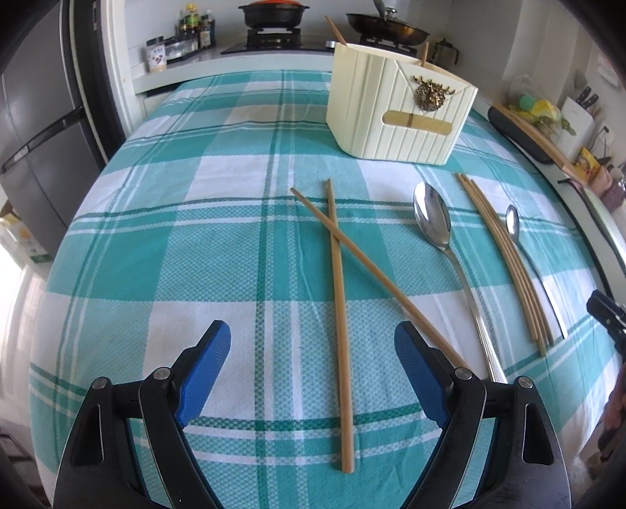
Operator: From this vantage point, how far off is the point at (411, 403), in cm?
Robot: 11.9 cm.
Operator: From this vantage point, how far off is the point at (411, 62), in cm?
Robot: 23.5 cm.
Operator: From this vantage point, how far off is the point at (386, 387), in cm?
Robot: 12.5 cm.
